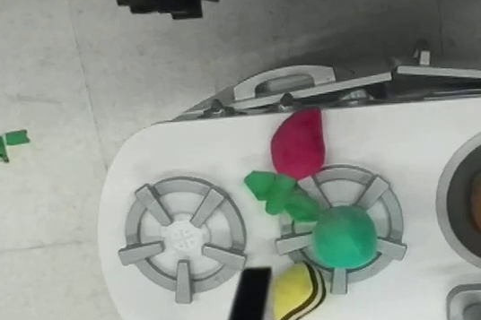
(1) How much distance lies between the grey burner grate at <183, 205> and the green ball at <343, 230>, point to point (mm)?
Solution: Approx. 187 mm.
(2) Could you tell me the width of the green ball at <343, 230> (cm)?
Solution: Approx. 6.6 cm.
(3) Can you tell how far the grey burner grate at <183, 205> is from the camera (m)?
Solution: Approx. 0.728 m.
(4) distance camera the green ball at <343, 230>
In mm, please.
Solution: Approx. 670 mm.
